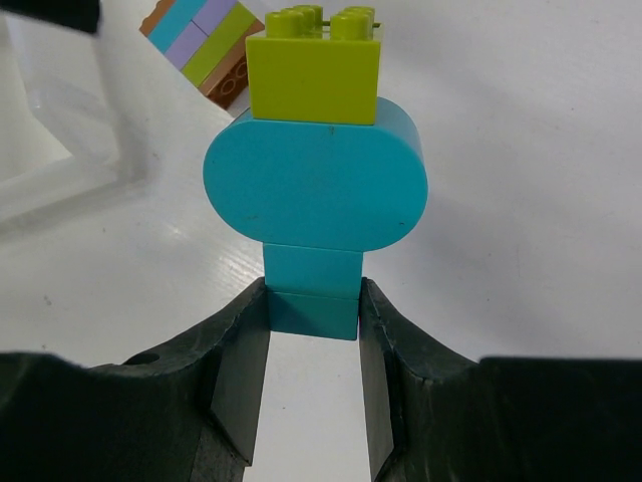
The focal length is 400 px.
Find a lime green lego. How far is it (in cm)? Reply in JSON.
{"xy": [313, 72], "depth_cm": 8.9}
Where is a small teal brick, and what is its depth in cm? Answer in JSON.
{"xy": [295, 313], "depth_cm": 13.6}
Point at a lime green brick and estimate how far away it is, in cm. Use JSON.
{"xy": [239, 19], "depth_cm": 26.6}
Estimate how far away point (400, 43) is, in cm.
27.4
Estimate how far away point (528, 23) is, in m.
0.257
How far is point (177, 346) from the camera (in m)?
0.084
